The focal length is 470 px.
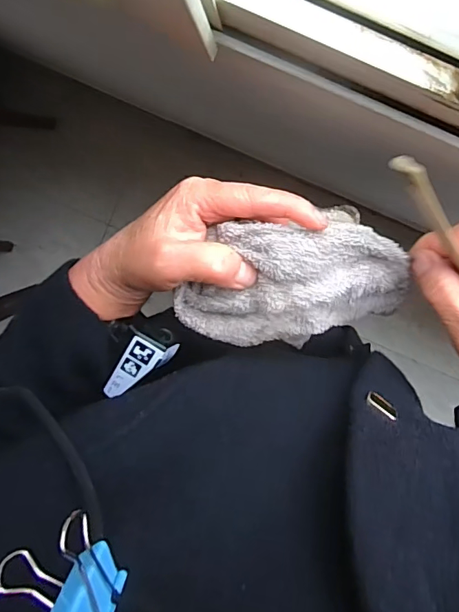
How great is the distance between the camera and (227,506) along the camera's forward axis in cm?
21.1

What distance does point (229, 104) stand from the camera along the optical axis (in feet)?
3.49

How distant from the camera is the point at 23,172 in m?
1.30

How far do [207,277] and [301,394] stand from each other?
81 mm

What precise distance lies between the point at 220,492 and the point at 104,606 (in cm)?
6.5

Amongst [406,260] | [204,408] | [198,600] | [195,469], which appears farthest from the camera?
[406,260]

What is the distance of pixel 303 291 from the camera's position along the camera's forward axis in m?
0.27

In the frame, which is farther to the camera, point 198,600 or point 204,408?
point 204,408

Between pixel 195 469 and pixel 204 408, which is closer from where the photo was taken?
pixel 195 469

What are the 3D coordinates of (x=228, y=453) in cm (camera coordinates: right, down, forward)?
(0.0, 6.6, 23.0)

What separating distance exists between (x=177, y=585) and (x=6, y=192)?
52.67 inches

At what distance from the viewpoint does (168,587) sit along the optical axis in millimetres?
175

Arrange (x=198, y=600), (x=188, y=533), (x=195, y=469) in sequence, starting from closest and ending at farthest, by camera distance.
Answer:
(x=198, y=600)
(x=188, y=533)
(x=195, y=469)

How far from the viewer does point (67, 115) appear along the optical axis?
49.96 inches

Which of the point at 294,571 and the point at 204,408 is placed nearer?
the point at 294,571

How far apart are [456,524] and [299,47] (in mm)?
283

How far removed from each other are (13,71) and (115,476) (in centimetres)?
123.0

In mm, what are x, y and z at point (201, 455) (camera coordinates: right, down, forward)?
(-12, 66, 226)

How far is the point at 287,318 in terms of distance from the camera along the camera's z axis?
294mm

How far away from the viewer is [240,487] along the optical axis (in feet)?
0.72

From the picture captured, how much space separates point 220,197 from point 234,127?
911 millimetres

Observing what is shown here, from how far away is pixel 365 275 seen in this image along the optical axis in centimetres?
28.5

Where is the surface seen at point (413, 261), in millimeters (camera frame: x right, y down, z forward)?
(115, -28, 288)
